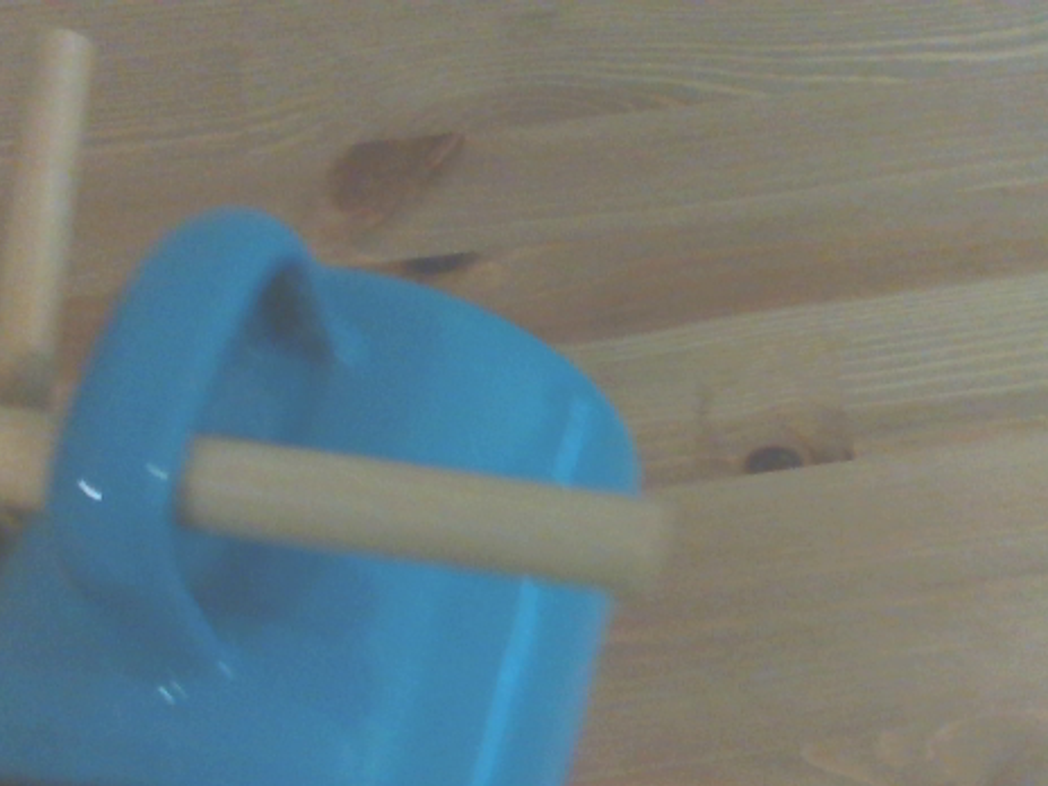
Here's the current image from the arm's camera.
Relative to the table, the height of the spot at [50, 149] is 9.3 inches.
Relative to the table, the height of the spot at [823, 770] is 0.0 inches.
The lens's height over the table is 16.9 inches.
